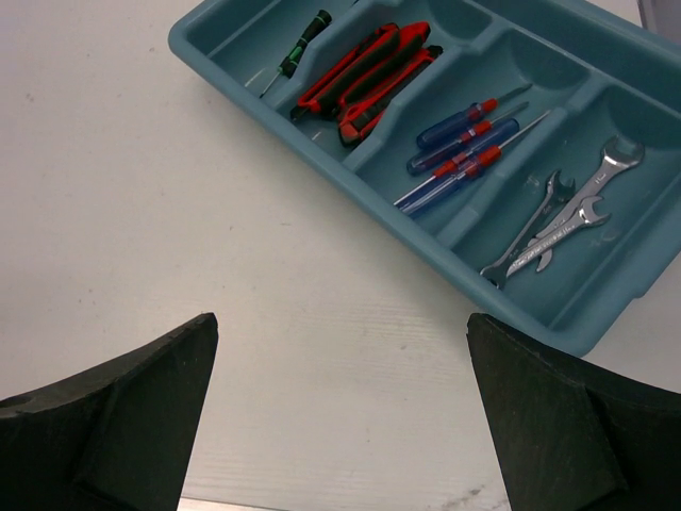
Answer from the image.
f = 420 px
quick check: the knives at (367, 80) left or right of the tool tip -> right
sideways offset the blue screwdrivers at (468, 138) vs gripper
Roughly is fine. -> 0.13 meters to the right
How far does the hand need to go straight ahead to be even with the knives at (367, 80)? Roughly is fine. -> 0.37 meters
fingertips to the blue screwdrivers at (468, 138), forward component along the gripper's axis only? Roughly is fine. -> 0.30 meters
